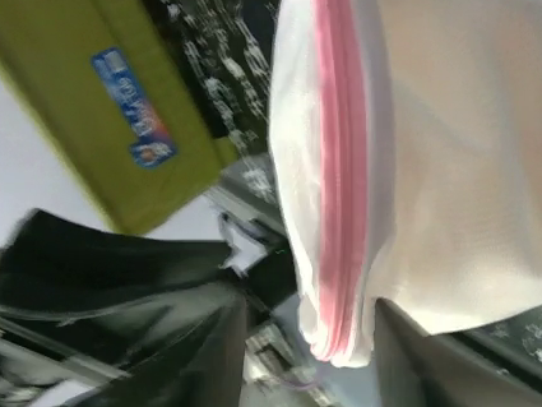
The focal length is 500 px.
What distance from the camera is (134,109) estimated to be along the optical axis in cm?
52.1

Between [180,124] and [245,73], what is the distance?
5.18 inches

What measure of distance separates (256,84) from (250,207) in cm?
27.9

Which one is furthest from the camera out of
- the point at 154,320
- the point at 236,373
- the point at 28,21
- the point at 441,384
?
the point at 28,21

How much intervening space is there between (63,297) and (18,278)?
0.081ft

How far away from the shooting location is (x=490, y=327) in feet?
1.104

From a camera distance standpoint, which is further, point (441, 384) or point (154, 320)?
point (154, 320)

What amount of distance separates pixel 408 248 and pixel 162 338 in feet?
0.585

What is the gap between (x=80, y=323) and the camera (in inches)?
10.83

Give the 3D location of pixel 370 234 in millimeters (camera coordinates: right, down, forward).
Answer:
(30, 9, 146)

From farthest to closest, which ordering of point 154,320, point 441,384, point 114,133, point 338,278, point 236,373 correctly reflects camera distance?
point 114,133 > point 154,320 > point 338,278 > point 236,373 > point 441,384

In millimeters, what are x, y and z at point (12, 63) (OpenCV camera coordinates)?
(-221, -120, 456)

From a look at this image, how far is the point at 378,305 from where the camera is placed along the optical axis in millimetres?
141

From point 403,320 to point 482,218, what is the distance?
67 millimetres

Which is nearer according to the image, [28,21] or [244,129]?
[28,21]

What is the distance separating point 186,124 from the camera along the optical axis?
1.825ft

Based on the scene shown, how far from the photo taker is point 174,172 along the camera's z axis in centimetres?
55.8

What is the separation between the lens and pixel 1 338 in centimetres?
26.7

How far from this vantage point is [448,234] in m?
0.166

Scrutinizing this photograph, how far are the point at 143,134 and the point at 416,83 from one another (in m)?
0.405

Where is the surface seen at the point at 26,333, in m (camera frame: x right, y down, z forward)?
(-0.126, 0.068, 0.265)

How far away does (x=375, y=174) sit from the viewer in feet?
0.462

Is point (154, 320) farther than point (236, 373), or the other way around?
point (154, 320)
